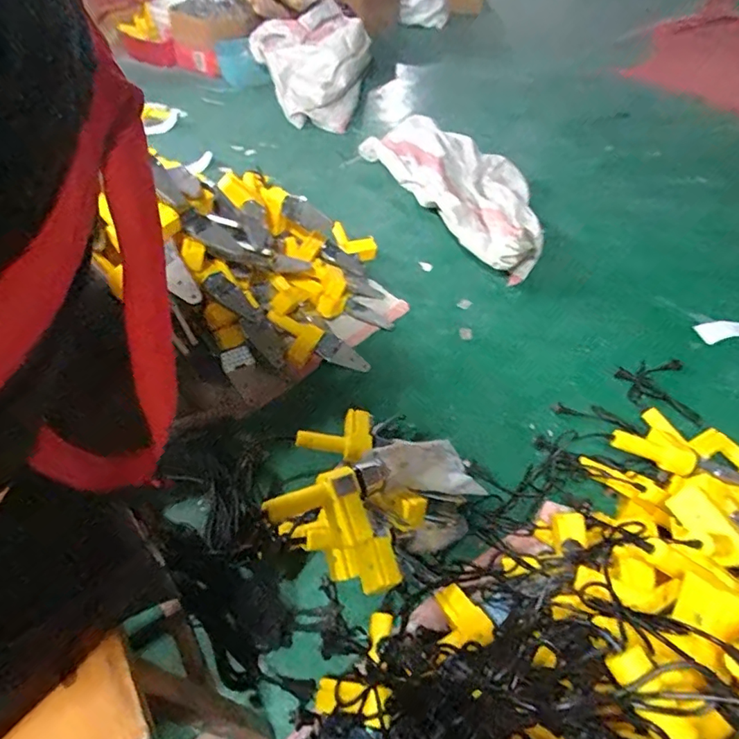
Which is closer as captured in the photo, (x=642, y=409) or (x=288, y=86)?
(x=642, y=409)

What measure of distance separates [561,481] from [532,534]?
149 millimetres

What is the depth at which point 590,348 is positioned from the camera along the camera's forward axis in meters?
1.367

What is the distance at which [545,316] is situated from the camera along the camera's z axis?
1.430 meters

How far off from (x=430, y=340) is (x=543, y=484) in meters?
0.512

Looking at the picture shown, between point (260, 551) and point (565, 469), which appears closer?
point (260, 551)

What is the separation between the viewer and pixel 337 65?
6.316 ft

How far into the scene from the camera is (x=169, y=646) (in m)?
0.643

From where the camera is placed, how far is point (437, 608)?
0.846 m

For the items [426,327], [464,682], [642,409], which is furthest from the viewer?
[426,327]

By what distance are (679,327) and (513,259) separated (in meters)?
0.527

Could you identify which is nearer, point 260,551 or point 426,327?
point 260,551

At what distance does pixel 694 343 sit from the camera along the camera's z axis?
4.478 feet

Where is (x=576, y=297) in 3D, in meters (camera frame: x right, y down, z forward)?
(0.639, -0.221, 1.552)

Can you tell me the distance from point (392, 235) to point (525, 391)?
70.3 centimetres

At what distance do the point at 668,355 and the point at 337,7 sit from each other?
1.838 metres

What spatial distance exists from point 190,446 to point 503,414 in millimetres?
700

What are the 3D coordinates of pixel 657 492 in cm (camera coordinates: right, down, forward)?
(49.8, 21.3, 86.9)

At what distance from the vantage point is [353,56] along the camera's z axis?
6.491ft

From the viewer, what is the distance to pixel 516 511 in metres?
0.996

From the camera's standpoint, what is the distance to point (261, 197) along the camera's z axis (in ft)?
4.027

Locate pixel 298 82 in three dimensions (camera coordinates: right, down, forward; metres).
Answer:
(-0.280, -1.128, 1.979)

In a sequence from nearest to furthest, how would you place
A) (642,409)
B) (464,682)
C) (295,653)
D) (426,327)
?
(464,682)
(295,653)
(642,409)
(426,327)
